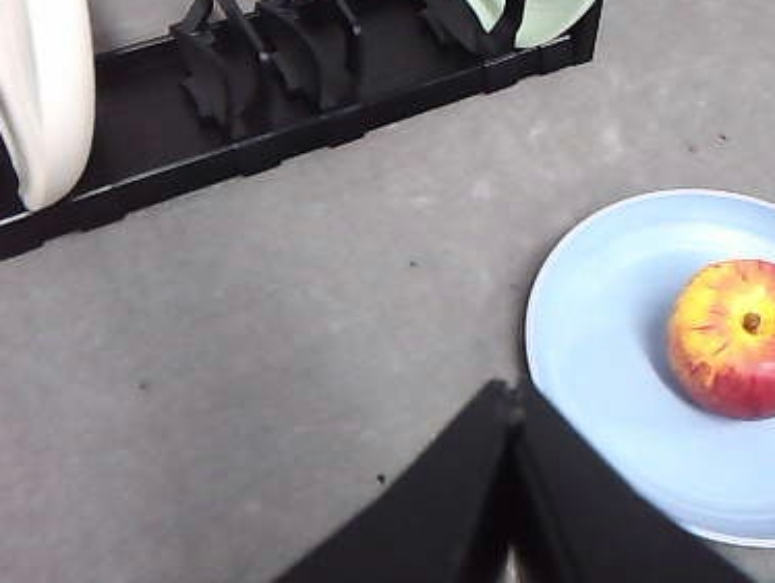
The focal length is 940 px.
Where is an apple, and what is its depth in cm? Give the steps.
Position in the image: (749, 322)
Edge pixels: (750, 260), (750, 418)
Size in the image = 418 - 260 = 158 px
Physical size ~ 7.5 cm
Distance = focal length * physical size / size in the image = 940 * 7.5 / 158 = 44.6 cm
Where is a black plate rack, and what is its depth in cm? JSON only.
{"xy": [233, 94], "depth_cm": 54.0}
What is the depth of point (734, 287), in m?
0.444
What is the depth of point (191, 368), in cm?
45.9
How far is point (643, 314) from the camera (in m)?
0.491
